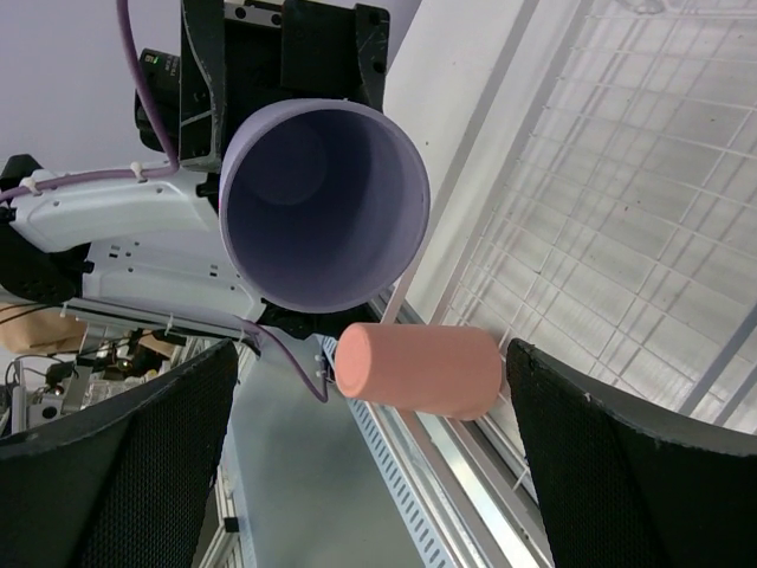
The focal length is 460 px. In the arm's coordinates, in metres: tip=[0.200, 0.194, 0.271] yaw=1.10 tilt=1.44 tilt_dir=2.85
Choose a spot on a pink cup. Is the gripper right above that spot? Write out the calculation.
Pink cup: at (434, 369)
Spot straight below the gripper: (708, 431)
Error right in the image ≈ -0.154 m
Error up in the image ≈ 0.064 m
Image right, in the arm's axes = (cos(yaw), sin(yaw)) = (cos(1.10), sin(1.10)) = (0.454, 0.891)
Image up, in the arm's axes = (-sin(yaw), cos(yaw)) = (-0.891, 0.454)
Move = error right × image right + error up × image up = -0.154 × (0.454, 0.891) + 0.064 × (-0.891, 0.454) = (-0.127, -0.108) m
Target = tip + move = (0.200, 0.194) + (-0.127, -0.108) = (0.073, 0.086) m
Length of the move = √((-0.127)² + (-0.108)²) = 0.167 m
Lined up (within 0.02 m)? 0.167 ≥ 0.02, so no
